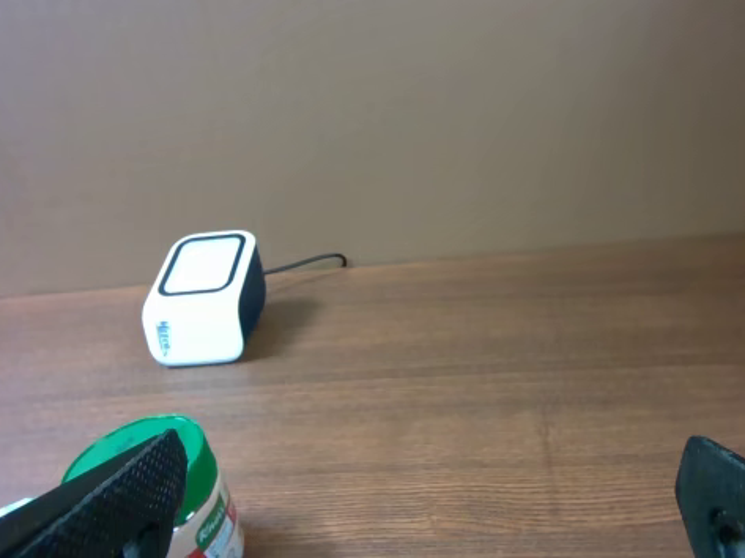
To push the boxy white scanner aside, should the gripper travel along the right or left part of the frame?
Left
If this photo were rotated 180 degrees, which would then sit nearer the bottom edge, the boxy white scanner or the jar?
The boxy white scanner
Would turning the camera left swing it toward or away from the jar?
Toward
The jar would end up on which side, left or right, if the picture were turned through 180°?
Right
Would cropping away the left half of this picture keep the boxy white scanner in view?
No
